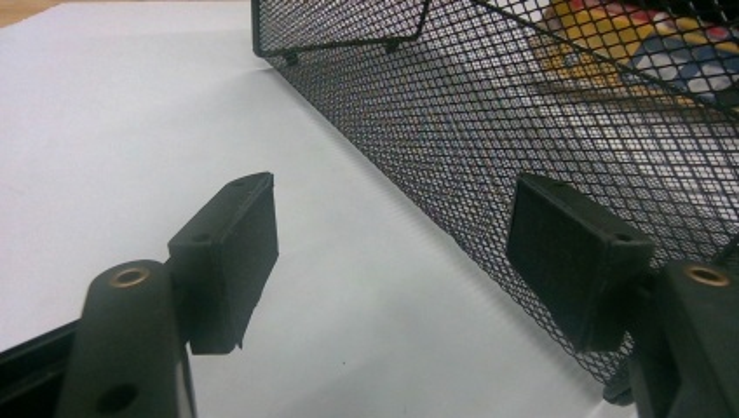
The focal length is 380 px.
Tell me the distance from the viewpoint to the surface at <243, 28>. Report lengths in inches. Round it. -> Roughly 14 in.
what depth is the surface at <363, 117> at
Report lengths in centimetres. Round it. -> It's 27 cm away.
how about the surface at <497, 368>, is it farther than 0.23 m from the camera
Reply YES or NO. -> NO
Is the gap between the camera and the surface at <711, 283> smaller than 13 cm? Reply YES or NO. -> YES
